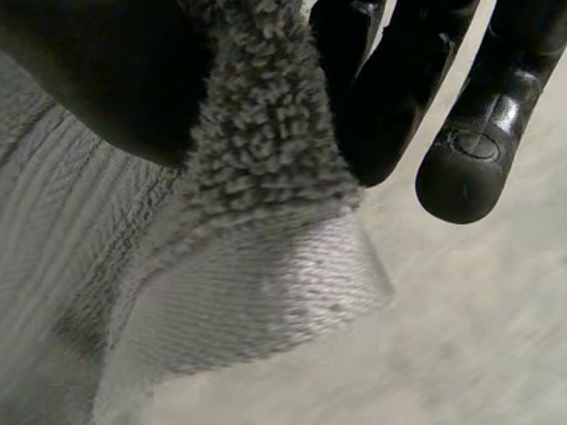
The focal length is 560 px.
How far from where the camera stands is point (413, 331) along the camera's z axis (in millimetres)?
567

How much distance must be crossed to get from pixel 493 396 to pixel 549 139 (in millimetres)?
306

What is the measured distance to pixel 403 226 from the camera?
59.7 centimetres

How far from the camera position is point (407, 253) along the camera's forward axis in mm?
590

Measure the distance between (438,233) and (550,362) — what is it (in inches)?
7.04

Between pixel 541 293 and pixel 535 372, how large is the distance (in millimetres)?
84

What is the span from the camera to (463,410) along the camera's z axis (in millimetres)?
553

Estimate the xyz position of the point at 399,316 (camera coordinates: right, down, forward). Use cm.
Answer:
(12.0, 10.7, 57.0)

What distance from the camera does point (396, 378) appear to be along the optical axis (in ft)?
1.81

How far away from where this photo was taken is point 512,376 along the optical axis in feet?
1.86

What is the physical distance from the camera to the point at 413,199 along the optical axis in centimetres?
61.2

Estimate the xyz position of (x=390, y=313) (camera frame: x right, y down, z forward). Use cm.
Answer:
(11.1, 10.5, 57.0)

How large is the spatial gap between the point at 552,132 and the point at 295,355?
40.3 cm

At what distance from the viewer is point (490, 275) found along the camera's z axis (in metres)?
0.59
